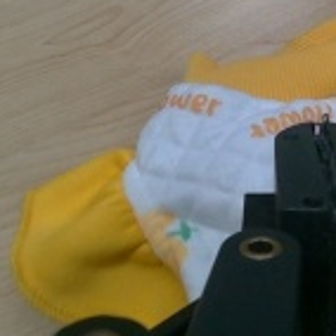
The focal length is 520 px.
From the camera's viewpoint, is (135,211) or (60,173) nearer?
(135,211)

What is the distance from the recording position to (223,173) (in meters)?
0.151

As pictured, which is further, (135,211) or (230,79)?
(230,79)

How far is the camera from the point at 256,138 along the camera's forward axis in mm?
158

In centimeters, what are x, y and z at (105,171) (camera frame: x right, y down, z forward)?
(-1.9, 0.1, 17.0)

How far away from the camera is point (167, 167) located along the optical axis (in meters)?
0.162

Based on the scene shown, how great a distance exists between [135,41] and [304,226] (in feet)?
0.525

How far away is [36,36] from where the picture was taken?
0.229m

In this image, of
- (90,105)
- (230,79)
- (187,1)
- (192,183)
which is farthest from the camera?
(187,1)

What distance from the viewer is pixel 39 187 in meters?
0.174

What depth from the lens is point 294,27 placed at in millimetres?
214

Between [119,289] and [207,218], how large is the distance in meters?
0.033

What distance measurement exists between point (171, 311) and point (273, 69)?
8.9 centimetres

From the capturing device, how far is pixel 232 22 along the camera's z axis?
0.722 ft

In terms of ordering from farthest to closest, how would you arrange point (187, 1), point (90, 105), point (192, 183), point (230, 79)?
point (187, 1) → point (90, 105) → point (230, 79) → point (192, 183)

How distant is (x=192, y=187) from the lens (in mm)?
155

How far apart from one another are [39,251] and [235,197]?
0.058 metres

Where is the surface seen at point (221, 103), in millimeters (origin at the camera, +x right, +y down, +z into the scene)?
(18, -22, 171)

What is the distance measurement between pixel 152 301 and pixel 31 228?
0.043m

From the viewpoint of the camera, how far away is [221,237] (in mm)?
142

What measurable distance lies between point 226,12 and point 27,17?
3.42 inches

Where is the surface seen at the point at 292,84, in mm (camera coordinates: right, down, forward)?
(44, -30, 176)

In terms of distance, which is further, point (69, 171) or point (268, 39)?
point (268, 39)
